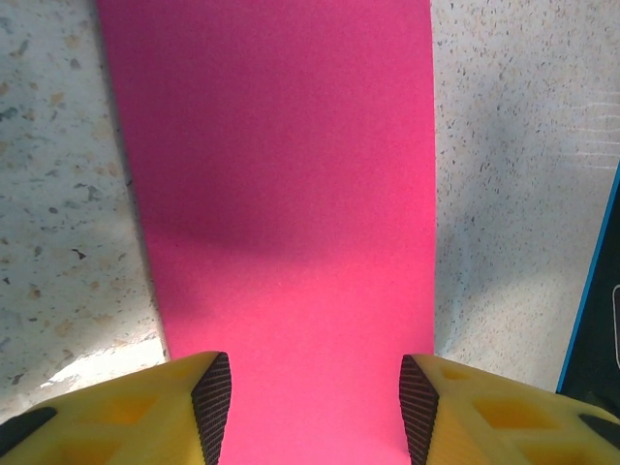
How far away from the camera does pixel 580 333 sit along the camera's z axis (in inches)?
22.26

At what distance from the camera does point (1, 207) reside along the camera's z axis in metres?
0.08

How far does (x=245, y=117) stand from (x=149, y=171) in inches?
1.27

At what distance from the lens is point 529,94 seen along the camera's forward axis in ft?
0.82

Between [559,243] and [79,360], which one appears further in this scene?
[559,243]

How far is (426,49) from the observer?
16.5 cm

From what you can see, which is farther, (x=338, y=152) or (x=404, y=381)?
(x=338, y=152)

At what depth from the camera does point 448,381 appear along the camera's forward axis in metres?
0.07

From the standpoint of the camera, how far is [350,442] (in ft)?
0.62

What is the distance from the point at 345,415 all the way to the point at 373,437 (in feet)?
0.12

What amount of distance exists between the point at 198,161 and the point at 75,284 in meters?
0.04

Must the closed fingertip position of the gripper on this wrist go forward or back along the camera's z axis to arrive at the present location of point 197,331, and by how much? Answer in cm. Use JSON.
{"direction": "forward", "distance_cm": 2.3}

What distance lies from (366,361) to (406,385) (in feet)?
0.32

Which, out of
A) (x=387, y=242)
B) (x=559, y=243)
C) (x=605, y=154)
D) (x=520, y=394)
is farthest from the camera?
(x=605, y=154)

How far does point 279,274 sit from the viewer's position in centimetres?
13.3

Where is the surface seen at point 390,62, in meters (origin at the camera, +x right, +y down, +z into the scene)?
(0.032, -0.068, 0.150)

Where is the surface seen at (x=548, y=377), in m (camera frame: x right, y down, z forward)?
(0.311, 0.189, 0.486)

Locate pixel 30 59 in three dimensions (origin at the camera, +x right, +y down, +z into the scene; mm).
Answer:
(-58, -36, 78)

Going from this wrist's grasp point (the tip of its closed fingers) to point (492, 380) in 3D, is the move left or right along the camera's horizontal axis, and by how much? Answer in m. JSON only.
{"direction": "right", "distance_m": 0.035}

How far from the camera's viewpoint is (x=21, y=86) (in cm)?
7.8

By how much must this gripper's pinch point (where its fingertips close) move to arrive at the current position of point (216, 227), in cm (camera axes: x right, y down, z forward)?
(-2.9, -3.6, 1.9)

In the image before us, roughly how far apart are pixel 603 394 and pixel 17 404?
0.71 metres

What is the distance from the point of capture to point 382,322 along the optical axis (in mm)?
186

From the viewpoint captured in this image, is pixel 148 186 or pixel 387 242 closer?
pixel 148 186

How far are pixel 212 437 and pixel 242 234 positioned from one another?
0.06 m

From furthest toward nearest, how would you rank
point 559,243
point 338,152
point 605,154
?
point 605,154
point 559,243
point 338,152

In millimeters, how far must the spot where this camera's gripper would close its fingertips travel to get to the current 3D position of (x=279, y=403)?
63
